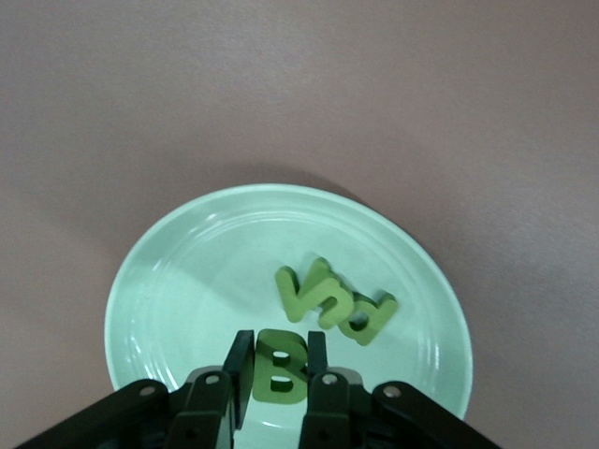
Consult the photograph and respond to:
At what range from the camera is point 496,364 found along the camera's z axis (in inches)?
8.20

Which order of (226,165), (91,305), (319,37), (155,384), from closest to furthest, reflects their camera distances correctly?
(155,384), (319,37), (226,165), (91,305)

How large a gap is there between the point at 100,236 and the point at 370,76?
0.604 ft

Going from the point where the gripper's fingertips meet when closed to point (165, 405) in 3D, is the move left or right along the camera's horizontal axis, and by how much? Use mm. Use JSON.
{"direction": "left", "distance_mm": 31}

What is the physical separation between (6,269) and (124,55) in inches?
6.42

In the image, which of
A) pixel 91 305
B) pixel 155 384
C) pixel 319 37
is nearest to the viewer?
pixel 155 384

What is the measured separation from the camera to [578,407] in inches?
8.16

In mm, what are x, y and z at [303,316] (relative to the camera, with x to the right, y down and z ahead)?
(1, 51, 209)

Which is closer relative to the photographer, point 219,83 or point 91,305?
point 219,83

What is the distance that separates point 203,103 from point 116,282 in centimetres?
10.9

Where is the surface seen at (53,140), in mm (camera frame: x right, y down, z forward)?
(-148, -52, 214)

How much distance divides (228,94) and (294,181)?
0.192 ft

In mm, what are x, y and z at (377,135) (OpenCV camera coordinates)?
(39, -49, 189)

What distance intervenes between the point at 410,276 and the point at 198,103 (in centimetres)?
14.6

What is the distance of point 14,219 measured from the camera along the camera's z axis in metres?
0.23

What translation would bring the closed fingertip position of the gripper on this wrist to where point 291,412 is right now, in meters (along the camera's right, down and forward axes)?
(0.003, 0.054, 0.062)

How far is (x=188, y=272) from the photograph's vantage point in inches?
8.30

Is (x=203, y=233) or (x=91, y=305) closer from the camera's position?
(x=203, y=233)

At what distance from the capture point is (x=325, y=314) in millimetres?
191

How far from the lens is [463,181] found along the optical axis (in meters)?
0.19

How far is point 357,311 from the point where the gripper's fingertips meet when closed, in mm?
55

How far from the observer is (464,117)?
0.594 ft

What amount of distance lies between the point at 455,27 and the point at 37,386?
1.141 ft

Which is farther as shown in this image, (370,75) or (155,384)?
(370,75)

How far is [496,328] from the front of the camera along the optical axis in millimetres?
203

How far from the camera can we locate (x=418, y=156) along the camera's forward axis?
188mm

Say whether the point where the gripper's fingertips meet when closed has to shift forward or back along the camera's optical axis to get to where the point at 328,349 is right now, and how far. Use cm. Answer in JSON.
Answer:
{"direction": "forward", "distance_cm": 4.9}
